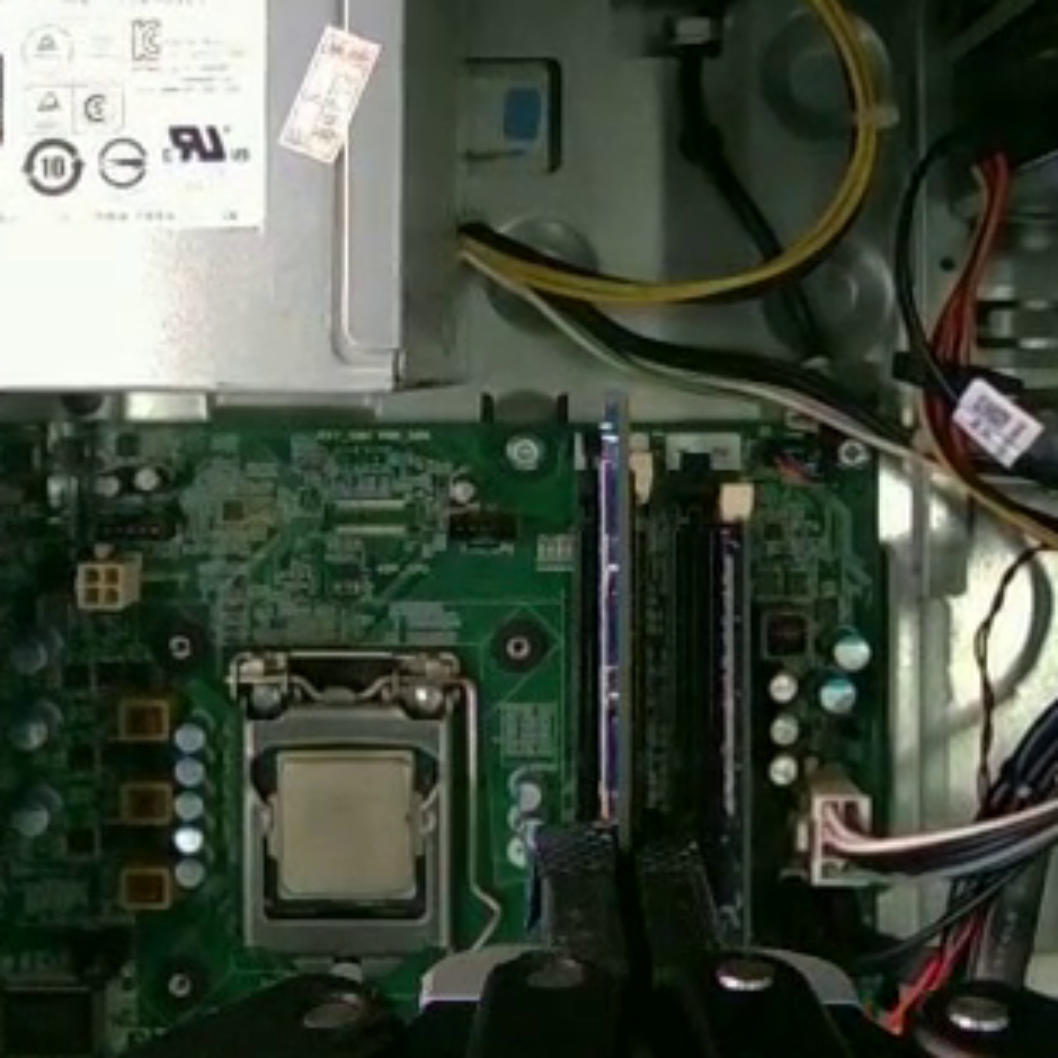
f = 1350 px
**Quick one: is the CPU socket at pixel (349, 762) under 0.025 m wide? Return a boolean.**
False

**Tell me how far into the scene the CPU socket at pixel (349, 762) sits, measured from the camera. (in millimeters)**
290

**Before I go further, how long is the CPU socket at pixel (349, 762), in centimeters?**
6.5

